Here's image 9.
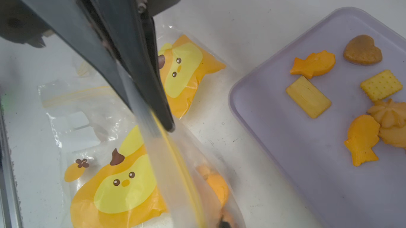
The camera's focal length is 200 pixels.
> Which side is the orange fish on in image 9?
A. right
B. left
A
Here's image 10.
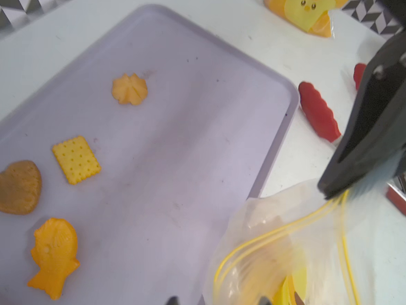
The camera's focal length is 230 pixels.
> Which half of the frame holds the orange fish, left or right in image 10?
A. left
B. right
A
